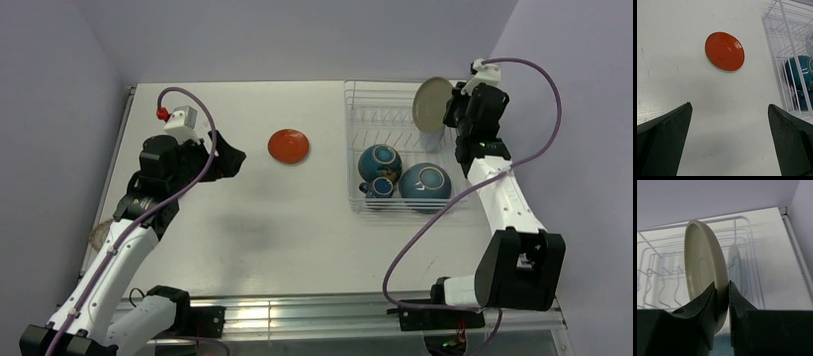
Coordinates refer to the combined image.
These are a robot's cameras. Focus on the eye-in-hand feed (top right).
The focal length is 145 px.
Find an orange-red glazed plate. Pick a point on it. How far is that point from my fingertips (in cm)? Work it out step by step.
Where the fingertips would meet: pixel (729, 106), depth ~ 14.9 cm
Orange-red glazed plate: pixel (725, 50), depth ~ 41.7 cm
Forward = object depth - fingertip depth = 41.7 - 14.9 = 26.8 cm
Right of the fingertips ~ -2.3 cm
Down from the fingertips ~ -12.9 cm
Straight-line distance = sqrt(forward**2 + right**2 + down**2) = sqrt(26.8**2 + (-2.3)**2 + (-12.9)**2) = 29.8 cm
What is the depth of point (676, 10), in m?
0.391
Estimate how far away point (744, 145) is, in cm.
38.1
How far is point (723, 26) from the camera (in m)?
0.449
